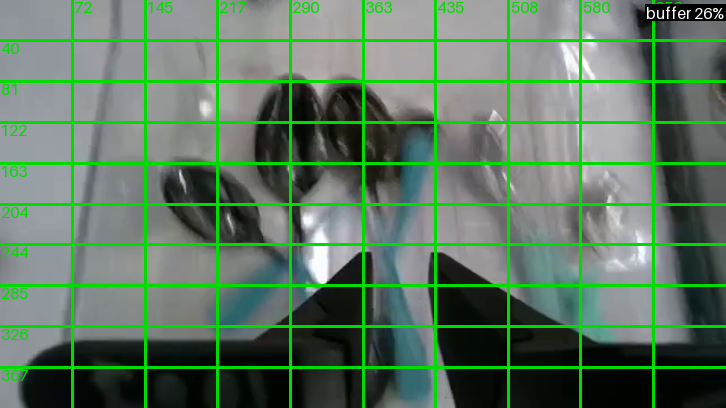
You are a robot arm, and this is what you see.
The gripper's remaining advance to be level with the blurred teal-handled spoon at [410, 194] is 13.3 cm.
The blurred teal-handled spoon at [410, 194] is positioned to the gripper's right.
